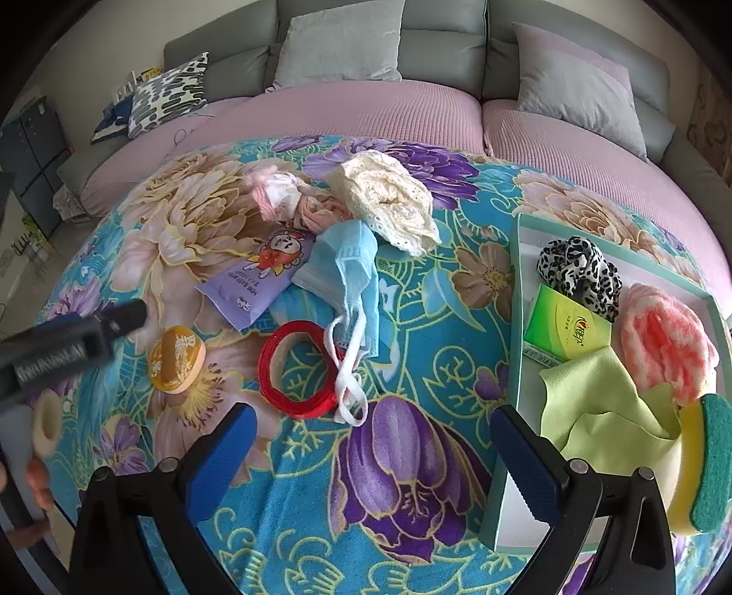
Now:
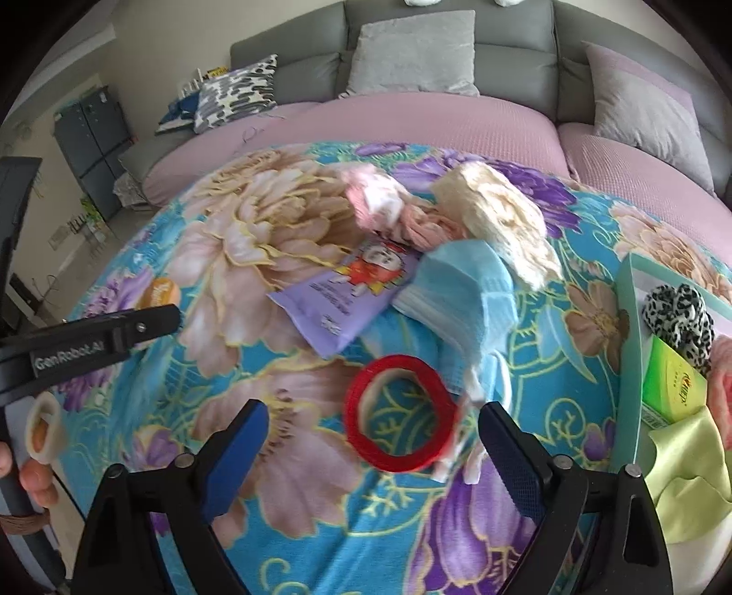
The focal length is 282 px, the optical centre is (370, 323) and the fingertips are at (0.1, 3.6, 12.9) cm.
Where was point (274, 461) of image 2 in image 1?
[211, 423]
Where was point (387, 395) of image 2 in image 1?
[294, 356]
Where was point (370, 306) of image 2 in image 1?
[275, 285]
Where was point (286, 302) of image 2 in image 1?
[209, 291]
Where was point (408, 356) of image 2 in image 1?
[303, 321]
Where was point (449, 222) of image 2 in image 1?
[340, 207]
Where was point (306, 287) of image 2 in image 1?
[225, 276]
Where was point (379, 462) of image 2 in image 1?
[288, 410]
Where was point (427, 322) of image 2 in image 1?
[317, 292]
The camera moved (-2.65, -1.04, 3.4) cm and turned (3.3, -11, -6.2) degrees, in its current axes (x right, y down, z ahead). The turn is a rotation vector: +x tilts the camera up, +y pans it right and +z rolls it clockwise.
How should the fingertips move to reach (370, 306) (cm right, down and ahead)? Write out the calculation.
Match in image 1: (275, 285)
Lens distortion: too large to triangulate
Estimated depth ≈ 15.7 cm
Right of the camera = (x - centre x) × depth / focal length = (370 - 370) × 15.7 / 282 = 0.0 cm
Down from the camera = (y - centre y) × depth / focal length = (306 - 323) × 15.7 / 282 = -0.9 cm
Offset = (right, down, depth) - fingertips = (0.0, -0.9, 15.7) - (0.1, 3.6, 12.9) = (-0.1, -4.5, 2.8) cm
Between the fingers? no
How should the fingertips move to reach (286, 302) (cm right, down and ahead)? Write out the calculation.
Match in image 1: (209, 291)
Lens distortion: too large to triangulate
Estimated depth ≈ 16.6 cm
Right of the camera ≈ -5.2 cm
Down from the camera ≈ -1.3 cm
Offset = (right, down, depth) - fingertips = (-5.2, -1.3, 16.6) - (0.1, 3.6, 12.9) = (-5.3, -4.9, 3.7) cm
Between the fingers? no
